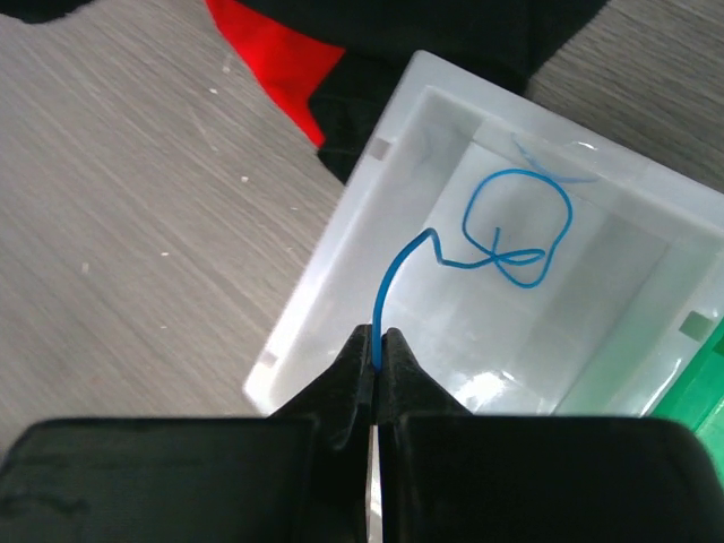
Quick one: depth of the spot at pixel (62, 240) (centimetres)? 34.0 cm or so.
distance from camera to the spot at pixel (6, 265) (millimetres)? Maybe 364 mm.
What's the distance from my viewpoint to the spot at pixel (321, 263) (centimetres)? That's 17.8 cm.
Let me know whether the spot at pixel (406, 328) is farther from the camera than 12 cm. yep
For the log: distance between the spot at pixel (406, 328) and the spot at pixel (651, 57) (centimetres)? They're about 16.2 cm apart.
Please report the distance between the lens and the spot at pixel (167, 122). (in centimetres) 30.1 cm or so.
